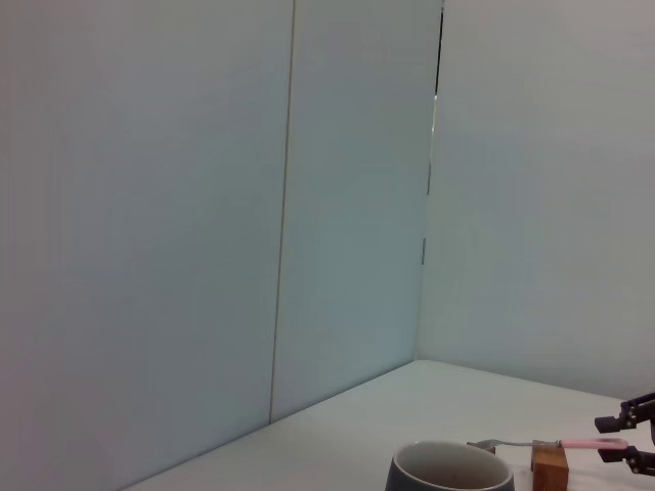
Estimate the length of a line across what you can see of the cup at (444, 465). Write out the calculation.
True size ≈ 7.9 cm
Edge pixels: (391, 465), (507, 465)
Apparent size = 507 - 391 = 116 px
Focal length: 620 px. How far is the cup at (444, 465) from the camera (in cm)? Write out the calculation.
Depth = focal length · true size / apparent size = 620 · 7.9 / 116 = 42.2 cm
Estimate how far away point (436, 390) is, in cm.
89.0
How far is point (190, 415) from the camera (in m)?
0.609
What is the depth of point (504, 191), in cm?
98.8
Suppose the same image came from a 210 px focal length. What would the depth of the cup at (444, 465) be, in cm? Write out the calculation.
Depth = focal length · true size / apparent size = 210 · 7.9 / 116 = 14.3 cm
